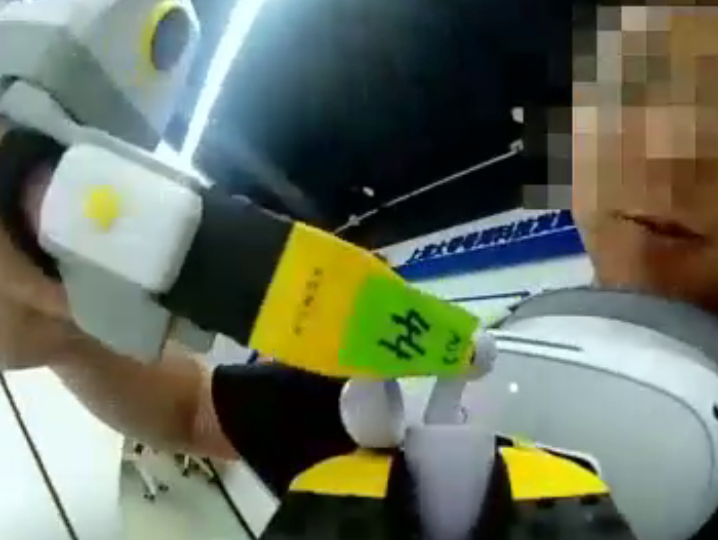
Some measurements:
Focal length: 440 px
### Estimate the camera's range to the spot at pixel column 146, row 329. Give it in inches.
Maybe 3.7 in.

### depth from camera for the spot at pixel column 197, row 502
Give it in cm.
I'd estimate 255.8 cm.

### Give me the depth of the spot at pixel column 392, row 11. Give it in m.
It's about 2.194 m away.

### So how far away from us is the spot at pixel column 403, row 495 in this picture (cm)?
9.7 cm, roughly.

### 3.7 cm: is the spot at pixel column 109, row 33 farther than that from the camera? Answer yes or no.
Yes

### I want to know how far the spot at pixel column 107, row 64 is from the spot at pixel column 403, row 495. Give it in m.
~0.138 m

